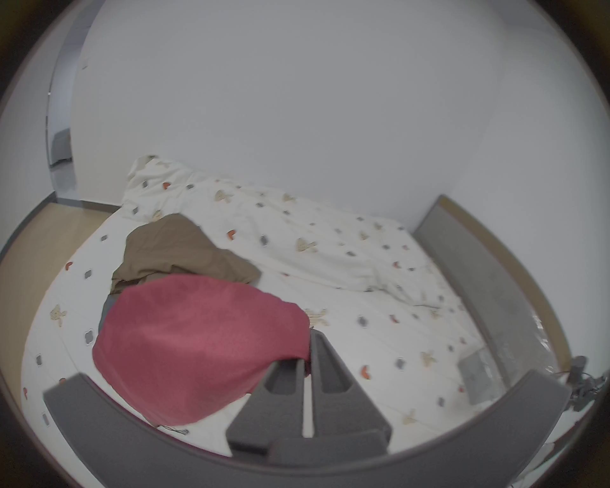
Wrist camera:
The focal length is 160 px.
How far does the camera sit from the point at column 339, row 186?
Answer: Approximately 946 mm.
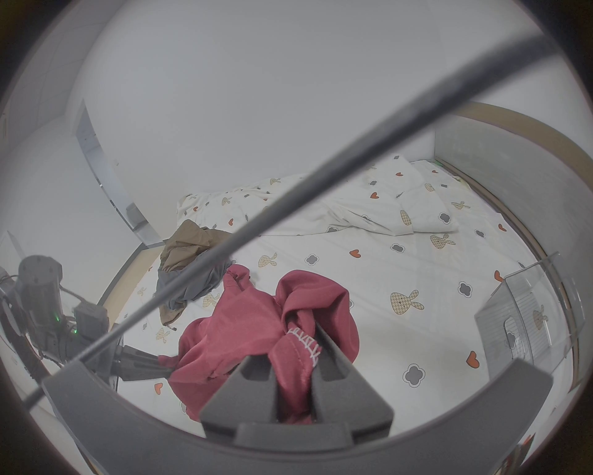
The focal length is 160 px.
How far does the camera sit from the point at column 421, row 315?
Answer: Approximately 294 mm.
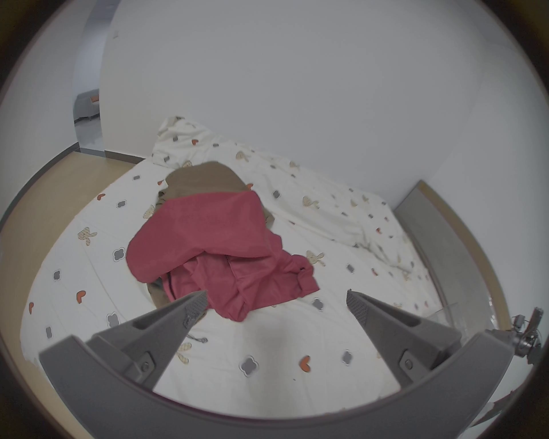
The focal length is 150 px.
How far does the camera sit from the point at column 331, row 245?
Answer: Approximately 618 mm.
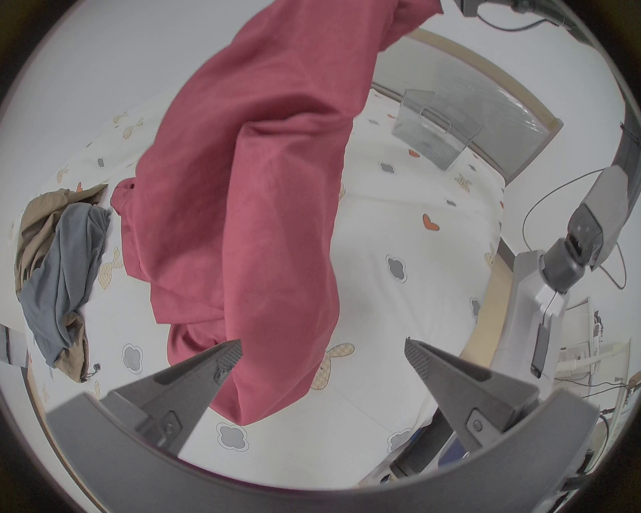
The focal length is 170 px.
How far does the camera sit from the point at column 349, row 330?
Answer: Approximately 218 mm.
